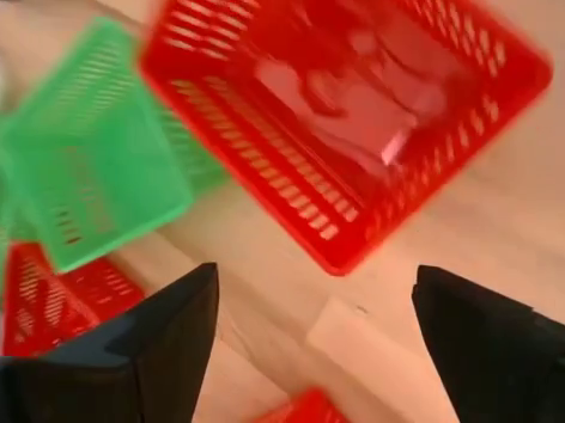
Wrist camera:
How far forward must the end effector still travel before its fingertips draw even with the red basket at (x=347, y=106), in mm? About 112 mm
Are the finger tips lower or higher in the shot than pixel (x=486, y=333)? Higher
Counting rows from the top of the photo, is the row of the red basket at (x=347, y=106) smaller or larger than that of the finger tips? Smaller
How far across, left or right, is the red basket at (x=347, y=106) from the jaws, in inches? 0.9 in right
